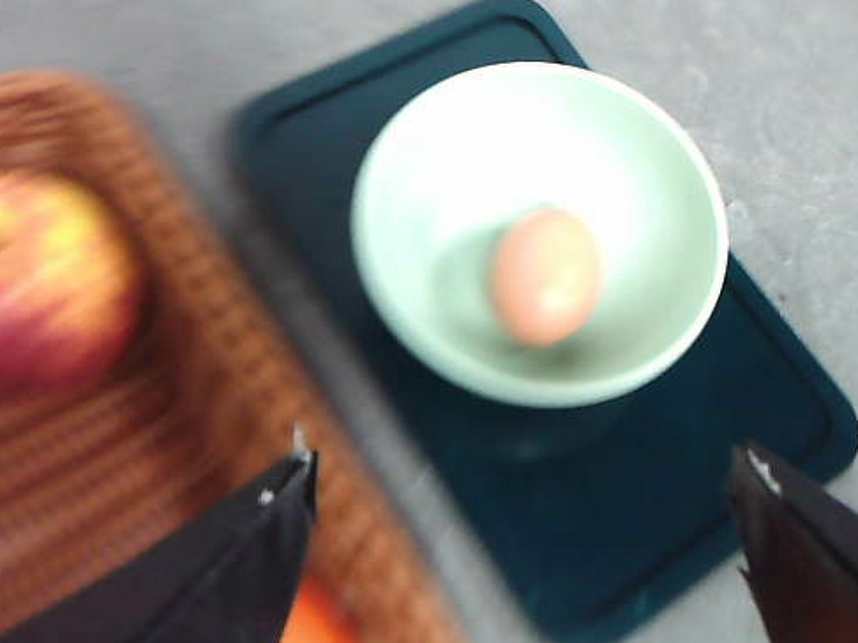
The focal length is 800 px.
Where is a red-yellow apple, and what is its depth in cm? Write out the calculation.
Position in the image: (45, 287)
Edges: (44, 173), (44, 385)
Span in pixels = 385 − 173 = 212 px
Actual span ≈ 6.8 cm
Depth = focal length × actual span / span in pixels = 800 × 6.8 / 212 = 25.7 cm
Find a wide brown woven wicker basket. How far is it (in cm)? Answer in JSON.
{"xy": [69, 483], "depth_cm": 28.1}
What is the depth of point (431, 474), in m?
0.309
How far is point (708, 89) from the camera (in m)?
0.401
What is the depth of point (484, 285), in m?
0.334
